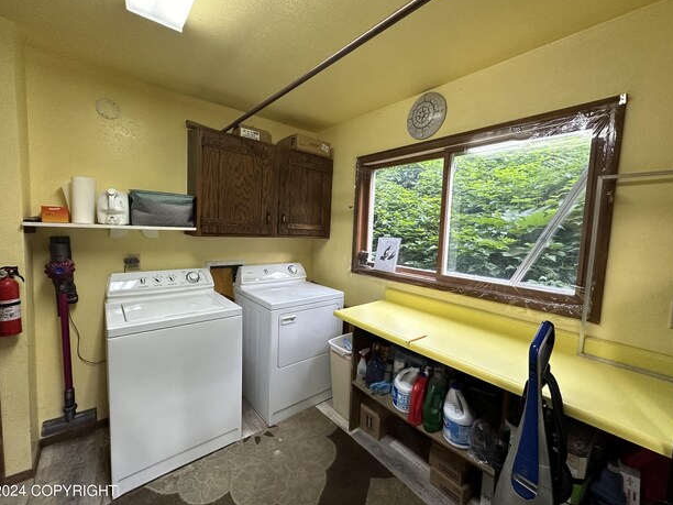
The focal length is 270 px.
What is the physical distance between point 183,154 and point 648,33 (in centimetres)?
269

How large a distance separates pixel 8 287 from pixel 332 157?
7.70 ft

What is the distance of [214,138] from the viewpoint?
1.94 metres

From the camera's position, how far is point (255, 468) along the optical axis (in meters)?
1.61

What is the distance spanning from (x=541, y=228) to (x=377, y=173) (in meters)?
1.32

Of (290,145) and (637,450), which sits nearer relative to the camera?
(637,450)

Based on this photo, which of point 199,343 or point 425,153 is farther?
point 425,153

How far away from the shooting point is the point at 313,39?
1.43 meters

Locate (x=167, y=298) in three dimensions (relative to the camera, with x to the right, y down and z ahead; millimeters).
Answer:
(-1189, 324, 1907)

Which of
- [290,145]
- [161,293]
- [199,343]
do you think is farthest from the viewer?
[290,145]

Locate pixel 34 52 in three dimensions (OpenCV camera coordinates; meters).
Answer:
(-1.74, -1.16, 1.55)

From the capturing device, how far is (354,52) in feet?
4.97

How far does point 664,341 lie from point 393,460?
1480 mm

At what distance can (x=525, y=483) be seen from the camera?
0.98 metres

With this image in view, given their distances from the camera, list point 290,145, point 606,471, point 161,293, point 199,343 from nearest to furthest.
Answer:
point 606,471 < point 199,343 < point 161,293 < point 290,145

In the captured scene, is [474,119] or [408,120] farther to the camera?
[408,120]

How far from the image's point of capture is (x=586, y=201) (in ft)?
4.46

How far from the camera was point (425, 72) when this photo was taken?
5.57 feet

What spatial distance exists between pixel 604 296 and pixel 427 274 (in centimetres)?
95

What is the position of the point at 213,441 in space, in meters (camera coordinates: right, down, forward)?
(-0.77, 1.18, 1.70)

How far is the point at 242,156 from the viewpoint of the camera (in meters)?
2.09

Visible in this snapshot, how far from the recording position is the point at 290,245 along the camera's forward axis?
2812 millimetres

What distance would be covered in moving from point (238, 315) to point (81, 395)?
4.07 feet
